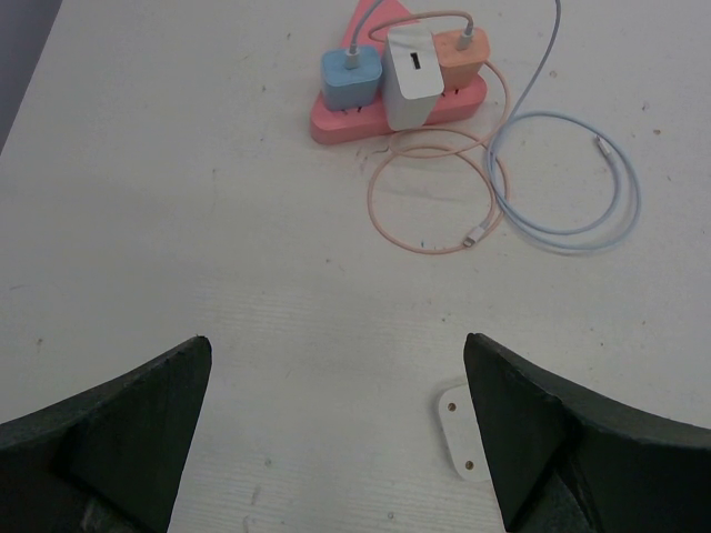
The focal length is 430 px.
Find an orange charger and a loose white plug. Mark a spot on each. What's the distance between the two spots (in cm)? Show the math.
Orange charger: at (461, 50), depth ~ 31.6 cm
Loose white plug: at (458, 434), depth ~ 29.8 cm
Difference across the image ~ 27.5 cm
Depth difference = 31.6 - 29.8 = 1.8 cm
Total distance = sqrt(difference across the image**2 + depth difference**2) = sqrt(27.5**2 + 1.8**2) = 27.6 cm
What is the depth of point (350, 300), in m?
0.34
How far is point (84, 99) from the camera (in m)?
0.37
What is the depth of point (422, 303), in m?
0.34
